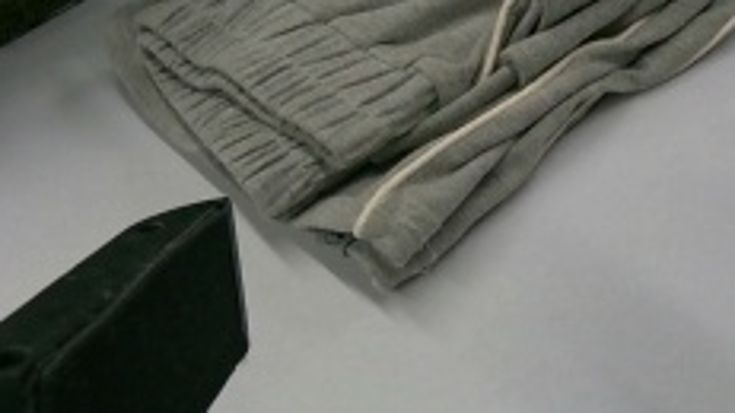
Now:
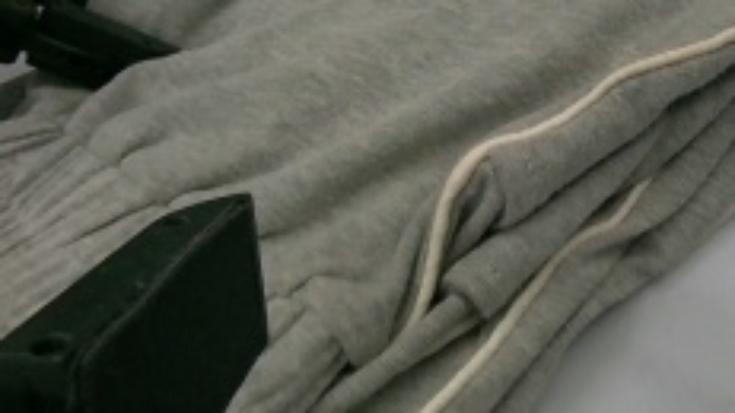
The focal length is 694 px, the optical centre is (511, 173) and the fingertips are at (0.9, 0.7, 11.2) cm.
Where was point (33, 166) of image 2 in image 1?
[236, 6]
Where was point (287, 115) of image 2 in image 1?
out of view
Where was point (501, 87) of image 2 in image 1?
out of view
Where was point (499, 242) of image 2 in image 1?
[536, 36]
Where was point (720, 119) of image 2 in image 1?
out of view
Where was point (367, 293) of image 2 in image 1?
[456, 66]
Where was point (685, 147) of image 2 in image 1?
out of view
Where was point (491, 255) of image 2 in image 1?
[530, 41]
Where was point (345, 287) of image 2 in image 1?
[442, 62]
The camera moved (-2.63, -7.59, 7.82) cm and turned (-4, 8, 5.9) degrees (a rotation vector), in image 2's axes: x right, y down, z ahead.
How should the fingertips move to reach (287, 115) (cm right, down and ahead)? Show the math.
In image 1: out of view, so can't triangulate
Estimated depth ≈ 18.1 cm
Right of the camera = (x - centre x) · depth / focal length = (287 - 511) · 18.1 / 694 = -5.8 cm
Down from the camera = (y - centre y) · depth / focal length = (115 - 173) · 18.1 / 694 = -1.5 cm
Offset = (right, down, depth) - fingertips = (-5.8, -1.5, 18.1) - (0.9, 0.7, 11.2) = (-6.7, -2.2, 6.9) cm
Between the fingers? no
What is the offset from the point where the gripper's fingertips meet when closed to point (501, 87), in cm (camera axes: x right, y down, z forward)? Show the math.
In image 1: out of view, so can't triangulate
Estimated depth ≈ 17.4 cm
Right of the camera = (x - centre x) · depth / focal length = (501 - 511) · 17.4 / 694 = -0.3 cm
Down from the camera = (y - centre y) · depth / focal length = (87 - 173) · 17.4 / 694 = -2.2 cm
Offset = (right, down, depth) - fingertips = (-0.3, -2.2, 17.4) - (0.9, 0.7, 11.2) = (-1.2, -2.9, 6.2) cm
Between the fingers? no
